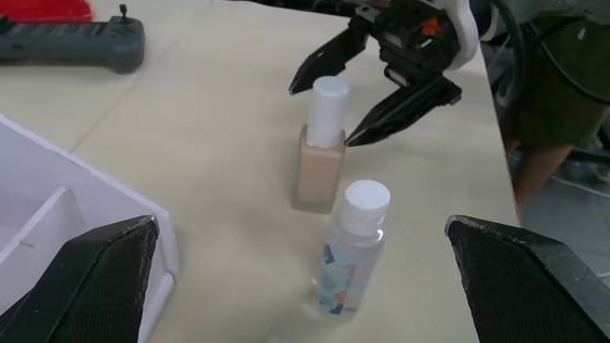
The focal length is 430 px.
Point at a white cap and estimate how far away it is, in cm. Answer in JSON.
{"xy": [330, 100], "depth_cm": 28.4}
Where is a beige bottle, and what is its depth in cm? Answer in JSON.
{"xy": [322, 135], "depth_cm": 30.4}
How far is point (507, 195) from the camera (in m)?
0.372
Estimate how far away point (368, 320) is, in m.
0.281
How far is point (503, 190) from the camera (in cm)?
37.6
